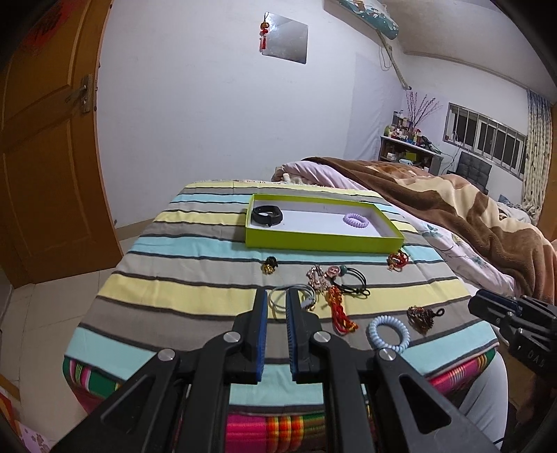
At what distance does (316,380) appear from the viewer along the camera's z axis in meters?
0.065

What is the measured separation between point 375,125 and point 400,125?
50.7 centimetres

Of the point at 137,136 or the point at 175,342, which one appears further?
the point at 137,136

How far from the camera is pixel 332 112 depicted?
63.89 inches

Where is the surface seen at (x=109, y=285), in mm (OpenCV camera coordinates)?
(-232, 64, 228)

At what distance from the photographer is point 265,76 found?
1.177m

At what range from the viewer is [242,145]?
1.387m

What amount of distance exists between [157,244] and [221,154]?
3.877 ft

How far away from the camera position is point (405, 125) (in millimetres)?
2098

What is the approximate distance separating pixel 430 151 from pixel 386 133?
642 mm

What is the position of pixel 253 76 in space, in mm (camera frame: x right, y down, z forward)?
(-144, -1102, 1143)

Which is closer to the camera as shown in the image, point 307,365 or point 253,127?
point 307,365

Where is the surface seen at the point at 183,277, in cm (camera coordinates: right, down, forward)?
(-12.2, 5.1, 26.4)

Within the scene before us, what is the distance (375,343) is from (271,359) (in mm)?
112

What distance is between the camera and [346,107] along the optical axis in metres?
1.677

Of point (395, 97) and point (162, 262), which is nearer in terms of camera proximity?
point (162, 262)

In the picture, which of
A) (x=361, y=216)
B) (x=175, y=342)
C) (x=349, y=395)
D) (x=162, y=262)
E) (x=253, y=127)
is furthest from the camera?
(x=253, y=127)

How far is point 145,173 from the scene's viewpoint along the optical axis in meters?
1.117

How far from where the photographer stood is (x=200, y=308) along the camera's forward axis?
0.226m

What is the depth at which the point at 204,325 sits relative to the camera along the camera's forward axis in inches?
8.12

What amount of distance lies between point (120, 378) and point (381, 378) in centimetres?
21.5

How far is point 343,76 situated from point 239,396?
2.184 meters

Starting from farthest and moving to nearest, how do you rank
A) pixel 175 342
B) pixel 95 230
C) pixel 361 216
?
pixel 95 230, pixel 361 216, pixel 175 342
